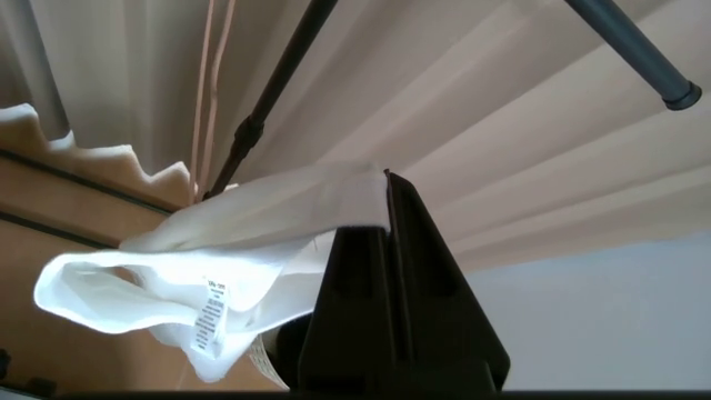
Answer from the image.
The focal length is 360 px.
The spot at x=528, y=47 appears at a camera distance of 19.4 inches.
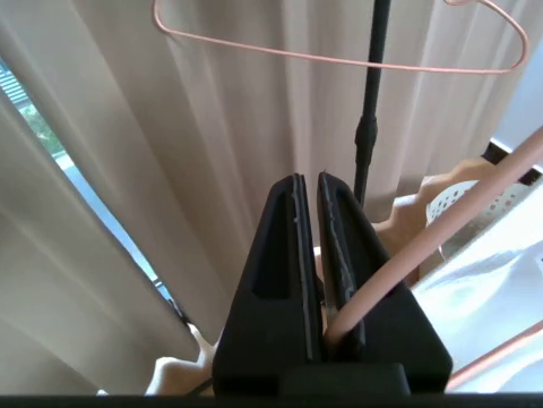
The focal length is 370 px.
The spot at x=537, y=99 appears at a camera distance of 42.3 inches.
